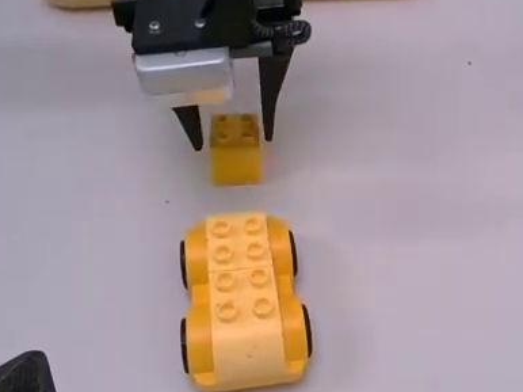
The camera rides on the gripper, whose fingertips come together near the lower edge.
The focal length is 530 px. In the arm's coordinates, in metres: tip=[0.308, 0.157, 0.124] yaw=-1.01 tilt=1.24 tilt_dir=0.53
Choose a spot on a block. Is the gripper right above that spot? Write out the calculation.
Block: pixel (237, 149)
Going straight down, the gripper lands: below the picture
Error right in the picture ≈ -0.039 m
Error up in the picture ≈ 0.214 m
Picture right, in the arm's axes = (cos(yaw), sin(yaw)) = (cos(-1.01), sin(-1.01)) = (0.532, -0.847)
Picture up, in the arm's axes = (-sin(yaw), cos(yaw)) = (0.847, 0.532)
Move = error right * picture right + error up * picture up = -0.039 * (0.532, -0.847) + 0.214 * (0.847, 0.532) = (0.161, 0.147) m
Goal = tip + move = (0.308, 0.157) + (0.161, 0.147) = (0.469, 0.304) m
Length of the move = sqrt(0.161^2 + 0.147^2) = 0.218 m
Lined up (within 0.02 m)? 0.218 >= 0.02, so no
